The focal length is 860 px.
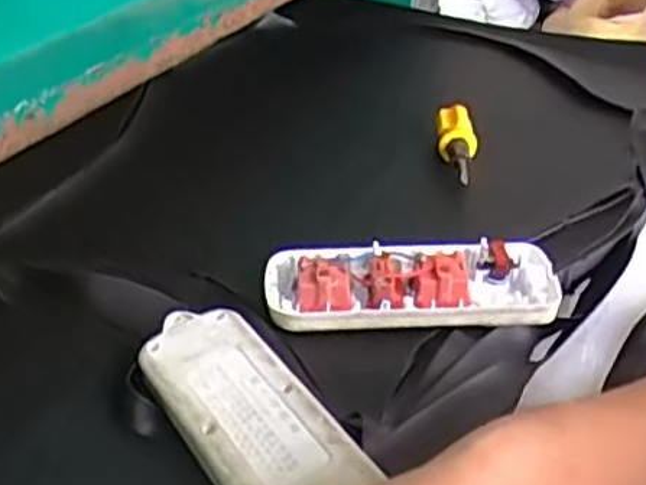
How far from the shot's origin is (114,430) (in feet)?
1.310

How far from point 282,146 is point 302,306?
1.579 ft

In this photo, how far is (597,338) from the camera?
19.81 inches

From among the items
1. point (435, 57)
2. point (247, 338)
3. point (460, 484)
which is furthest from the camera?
point (435, 57)

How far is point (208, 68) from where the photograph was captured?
34.39 inches

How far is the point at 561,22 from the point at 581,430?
1.858 meters

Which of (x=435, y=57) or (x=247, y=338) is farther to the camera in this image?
(x=435, y=57)

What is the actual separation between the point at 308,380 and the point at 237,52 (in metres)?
0.521

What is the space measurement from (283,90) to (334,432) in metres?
0.568

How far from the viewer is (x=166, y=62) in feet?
1.837

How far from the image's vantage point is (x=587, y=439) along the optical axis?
28.2cm

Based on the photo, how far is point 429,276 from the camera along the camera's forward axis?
0.470 metres

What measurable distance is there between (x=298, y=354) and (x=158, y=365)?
72 millimetres

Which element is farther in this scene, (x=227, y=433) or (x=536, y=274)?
(x=536, y=274)

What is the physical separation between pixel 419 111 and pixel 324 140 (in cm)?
11.4

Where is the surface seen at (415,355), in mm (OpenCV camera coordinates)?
(49, 59, 454)

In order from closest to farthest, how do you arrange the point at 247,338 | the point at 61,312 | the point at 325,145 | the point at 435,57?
the point at 247,338 → the point at 61,312 → the point at 435,57 → the point at 325,145

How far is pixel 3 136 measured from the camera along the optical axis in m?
0.447

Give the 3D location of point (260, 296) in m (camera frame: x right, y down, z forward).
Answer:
(-0.034, 0.029, 0.470)

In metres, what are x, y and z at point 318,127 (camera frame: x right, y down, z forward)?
(-0.005, -0.121, 0.910)

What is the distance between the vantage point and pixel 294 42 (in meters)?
0.846

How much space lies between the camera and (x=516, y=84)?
76.0 centimetres
